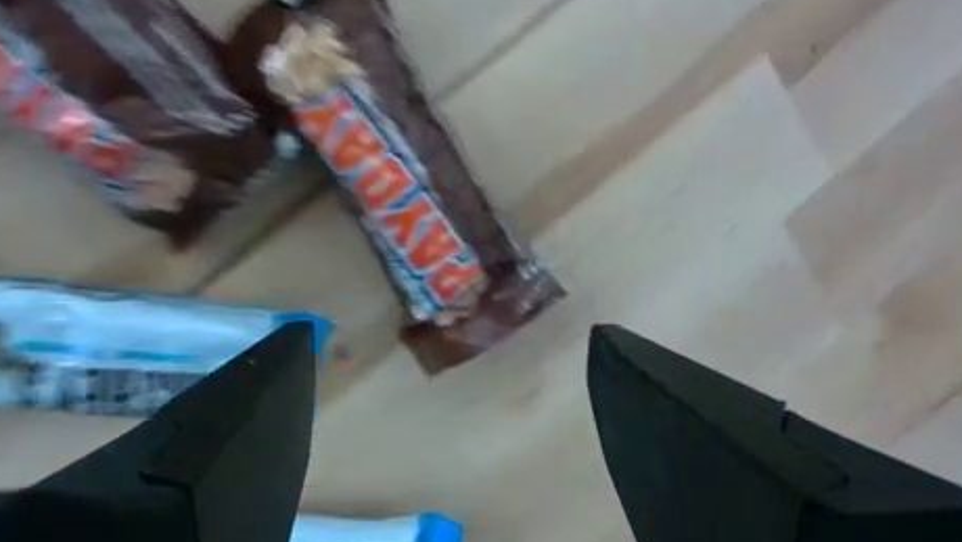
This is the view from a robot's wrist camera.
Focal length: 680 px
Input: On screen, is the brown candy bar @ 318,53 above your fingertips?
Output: Yes.
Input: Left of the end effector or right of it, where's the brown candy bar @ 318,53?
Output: Left.
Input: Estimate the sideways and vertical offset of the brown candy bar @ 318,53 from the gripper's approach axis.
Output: Left: 0.026 m, then up: 0.042 m.
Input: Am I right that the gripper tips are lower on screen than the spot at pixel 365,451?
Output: No.
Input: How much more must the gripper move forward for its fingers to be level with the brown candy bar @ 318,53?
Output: 0.050 m.
